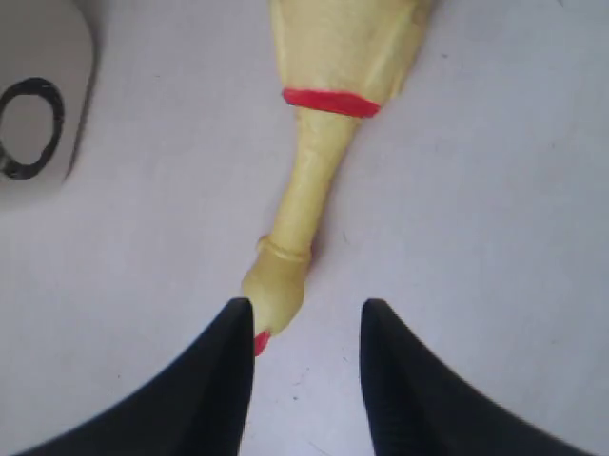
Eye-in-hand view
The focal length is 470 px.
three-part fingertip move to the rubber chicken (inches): right: 1, up: 2, forward: 5
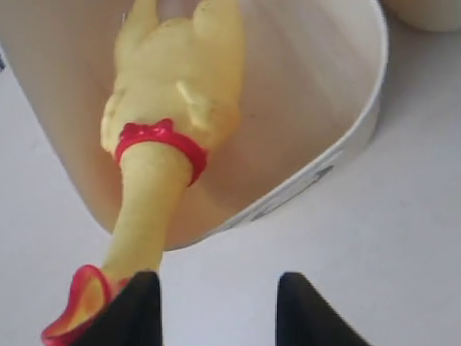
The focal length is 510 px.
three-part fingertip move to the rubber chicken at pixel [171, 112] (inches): left: 1, up: 0, forward: 7
